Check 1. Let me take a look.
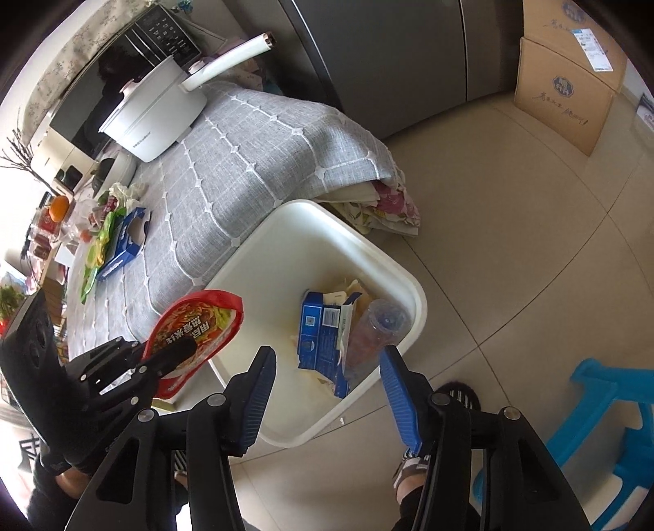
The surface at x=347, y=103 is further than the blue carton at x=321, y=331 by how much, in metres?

about 0.095 metres

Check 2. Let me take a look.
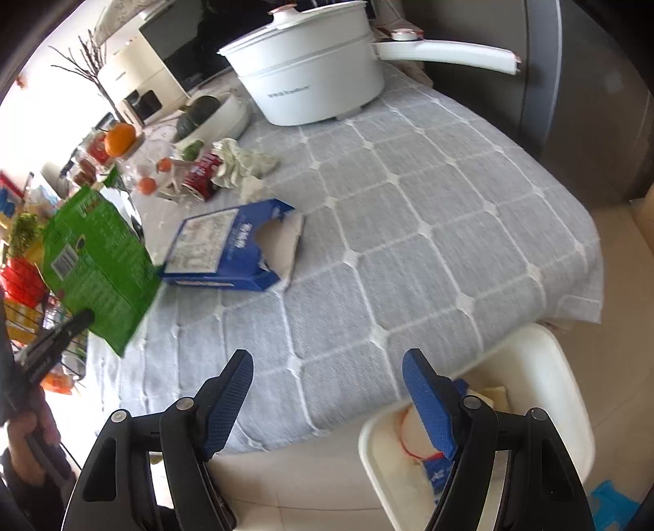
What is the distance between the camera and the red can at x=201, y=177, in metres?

about 0.297 metres

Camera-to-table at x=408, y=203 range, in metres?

about 0.219 metres

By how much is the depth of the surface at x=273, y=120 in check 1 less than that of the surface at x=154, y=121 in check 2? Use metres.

0.154 metres

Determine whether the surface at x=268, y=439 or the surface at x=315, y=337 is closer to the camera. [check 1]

the surface at x=268, y=439

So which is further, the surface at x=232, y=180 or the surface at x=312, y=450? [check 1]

the surface at x=312, y=450

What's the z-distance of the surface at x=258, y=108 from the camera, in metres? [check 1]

about 0.314 metres

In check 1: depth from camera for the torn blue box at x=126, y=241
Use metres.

about 0.304 metres

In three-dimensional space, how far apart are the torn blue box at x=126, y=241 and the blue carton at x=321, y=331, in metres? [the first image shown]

about 0.343 metres

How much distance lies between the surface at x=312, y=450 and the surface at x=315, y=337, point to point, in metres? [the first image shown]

about 0.291 metres

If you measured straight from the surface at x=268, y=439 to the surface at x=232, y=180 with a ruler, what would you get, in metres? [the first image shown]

about 0.294 metres

